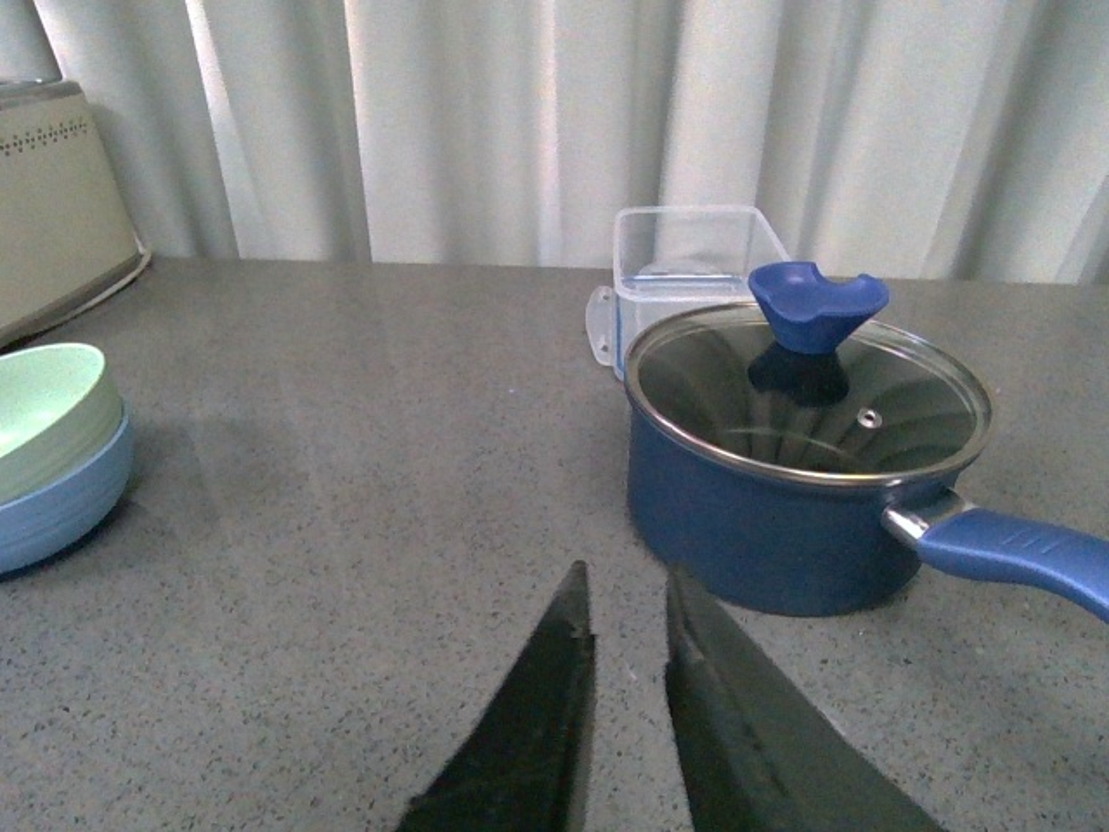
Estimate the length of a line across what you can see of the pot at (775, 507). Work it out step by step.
Physical size ~ 15.5 cm
Opposite edges: (864, 607), (871, 279)
Size in pixels = sqrt((871 - 864)**2 + (607 - 279)**2) = 328 px
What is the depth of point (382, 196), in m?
0.714
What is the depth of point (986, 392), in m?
0.327
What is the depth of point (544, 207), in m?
0.715
